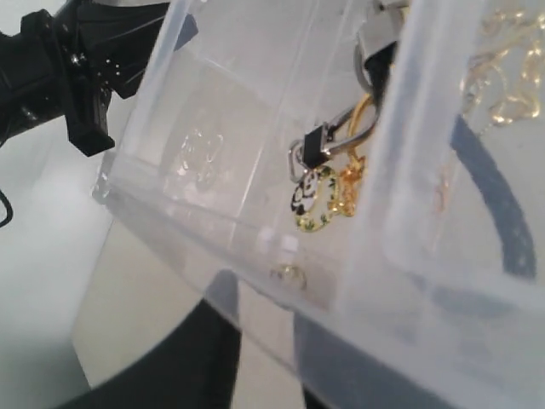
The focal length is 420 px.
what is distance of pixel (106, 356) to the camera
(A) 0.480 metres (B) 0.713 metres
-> B
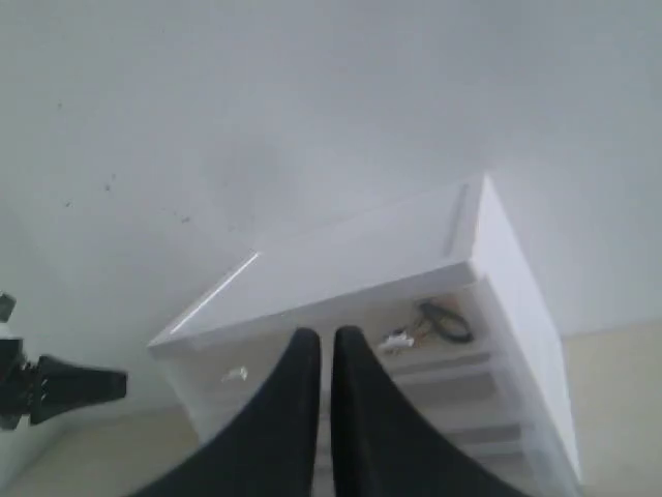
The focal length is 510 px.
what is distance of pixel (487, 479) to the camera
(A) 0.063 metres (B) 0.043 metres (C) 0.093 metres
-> A
